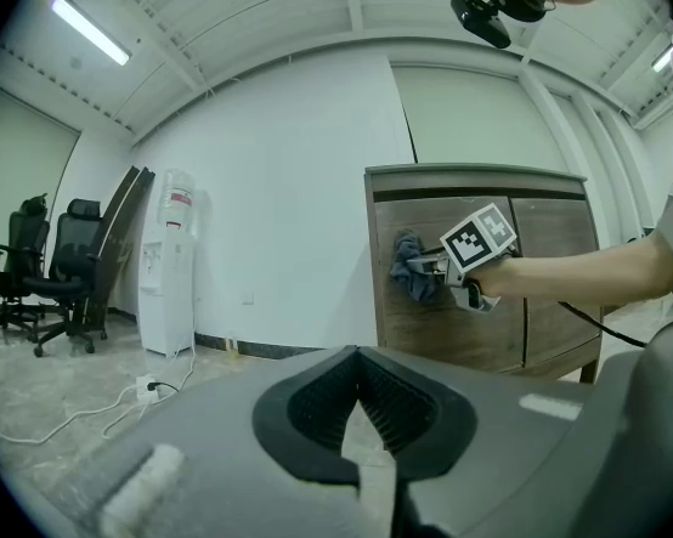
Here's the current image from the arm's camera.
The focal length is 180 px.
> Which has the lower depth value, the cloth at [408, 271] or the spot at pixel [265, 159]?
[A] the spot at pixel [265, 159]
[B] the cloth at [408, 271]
B
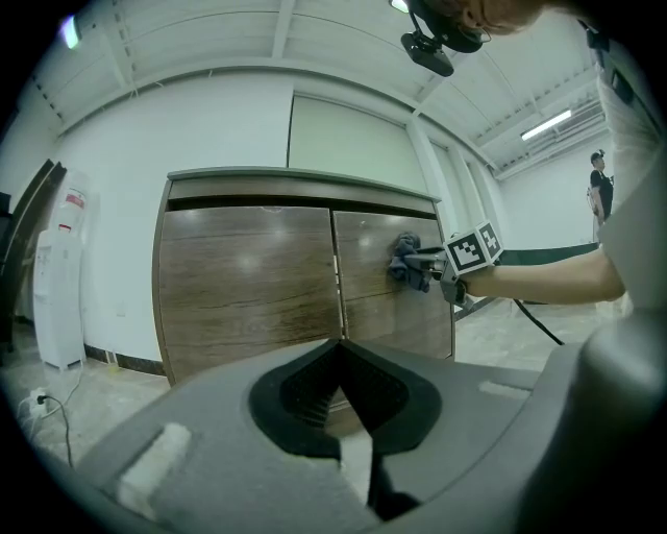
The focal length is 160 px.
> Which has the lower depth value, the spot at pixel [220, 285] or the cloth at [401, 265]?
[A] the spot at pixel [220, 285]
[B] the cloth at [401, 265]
A
